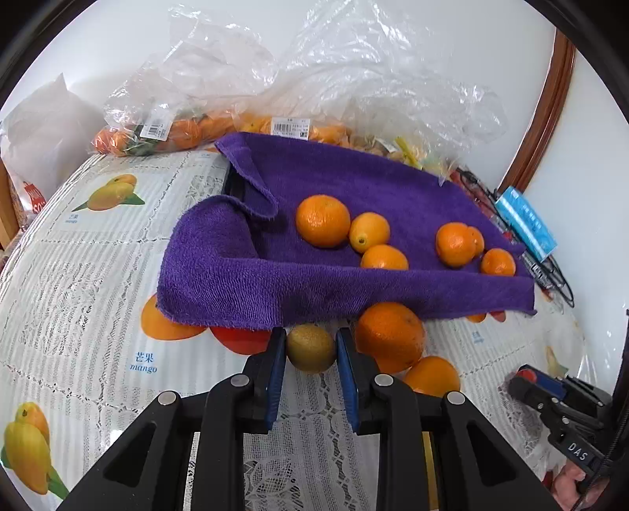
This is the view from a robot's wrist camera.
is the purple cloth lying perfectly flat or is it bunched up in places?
it's bunched and folded over in places, especially on the left side.
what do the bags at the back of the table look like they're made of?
they look like they're made of thin clear plastic.
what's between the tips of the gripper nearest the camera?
a small round brownish-green fruit is between the gripper's tips.
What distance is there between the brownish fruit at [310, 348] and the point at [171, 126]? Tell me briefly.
Somewhere around 287 mm.
